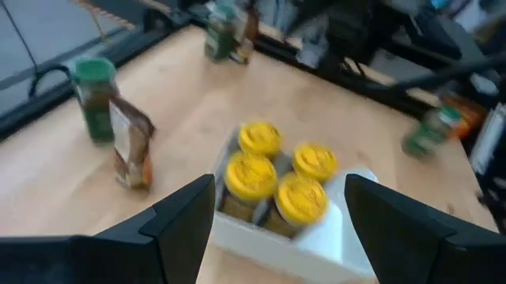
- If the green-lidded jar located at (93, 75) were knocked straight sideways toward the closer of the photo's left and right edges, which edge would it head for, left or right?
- Left
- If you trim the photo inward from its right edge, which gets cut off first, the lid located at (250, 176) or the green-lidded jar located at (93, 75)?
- The lid
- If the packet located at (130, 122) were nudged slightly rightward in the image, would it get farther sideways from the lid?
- No
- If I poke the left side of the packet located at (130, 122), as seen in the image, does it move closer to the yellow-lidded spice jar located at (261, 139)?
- Yes
